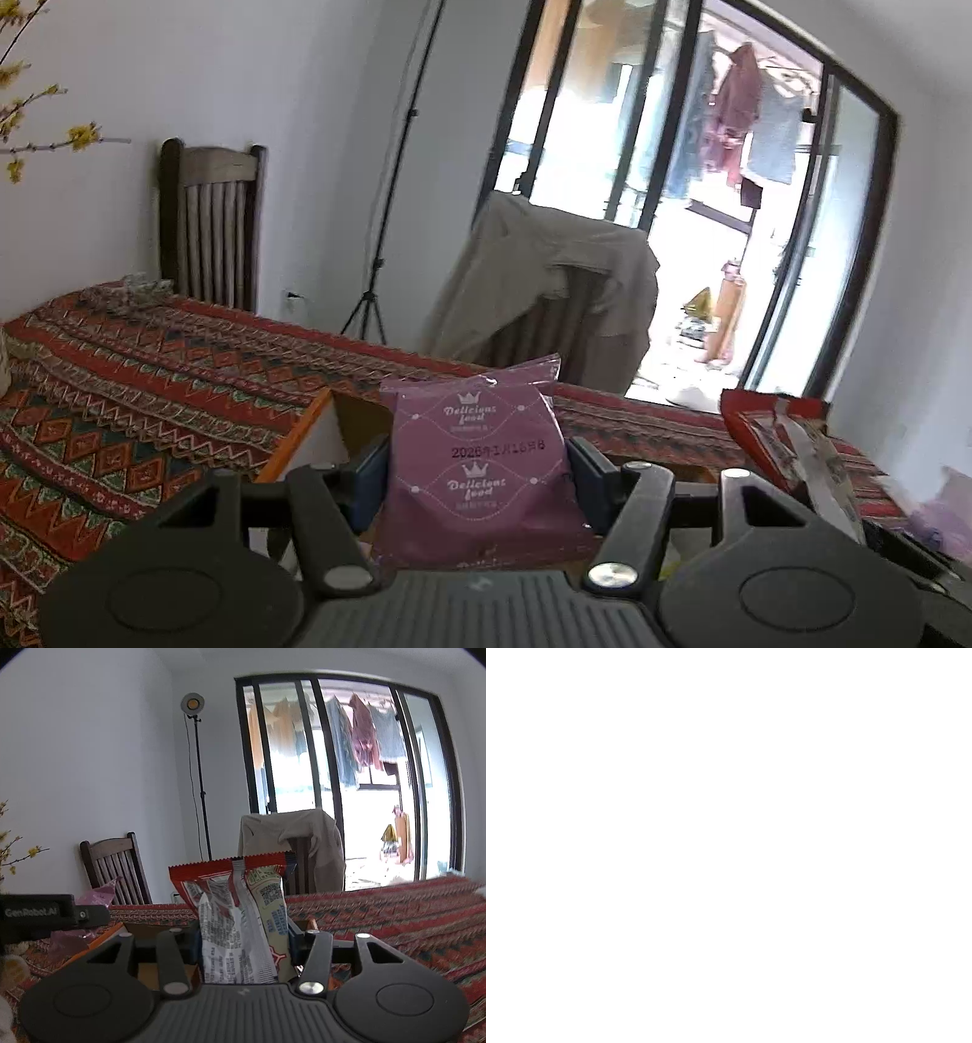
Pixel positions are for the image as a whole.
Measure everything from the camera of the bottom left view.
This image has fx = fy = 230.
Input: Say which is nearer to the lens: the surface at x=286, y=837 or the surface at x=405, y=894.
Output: surface at x=405, y=894
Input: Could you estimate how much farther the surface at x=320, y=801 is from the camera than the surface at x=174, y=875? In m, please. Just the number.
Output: 1.78
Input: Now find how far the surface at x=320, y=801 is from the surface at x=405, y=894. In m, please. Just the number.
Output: 1.56
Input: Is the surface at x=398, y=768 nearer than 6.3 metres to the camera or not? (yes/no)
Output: Yes
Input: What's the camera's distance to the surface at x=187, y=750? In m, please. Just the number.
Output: 1.84
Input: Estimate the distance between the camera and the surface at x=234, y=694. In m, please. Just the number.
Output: 1.81
